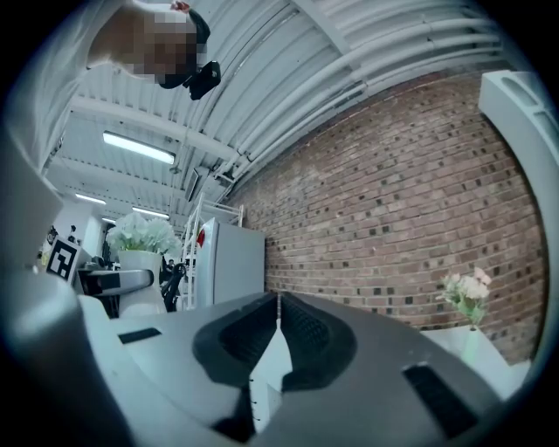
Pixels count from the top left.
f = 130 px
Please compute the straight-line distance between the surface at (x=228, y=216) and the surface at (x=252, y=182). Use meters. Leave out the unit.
0.63
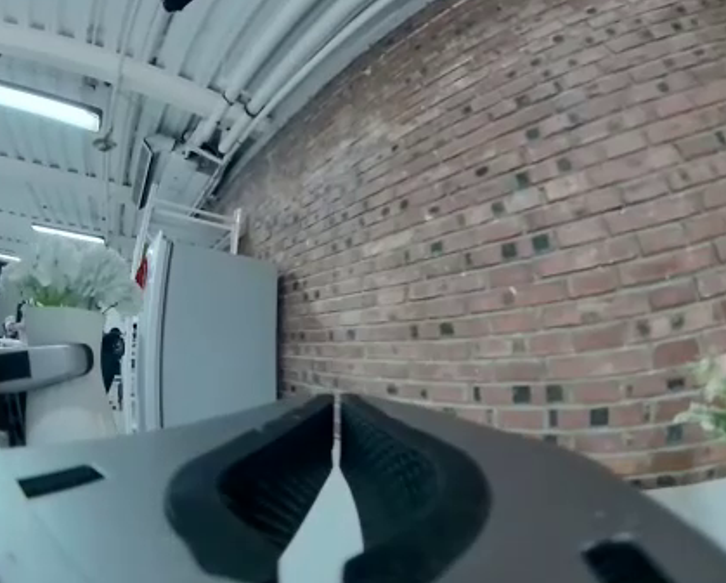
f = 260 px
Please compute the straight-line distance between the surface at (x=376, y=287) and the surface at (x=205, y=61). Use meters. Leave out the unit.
1.91
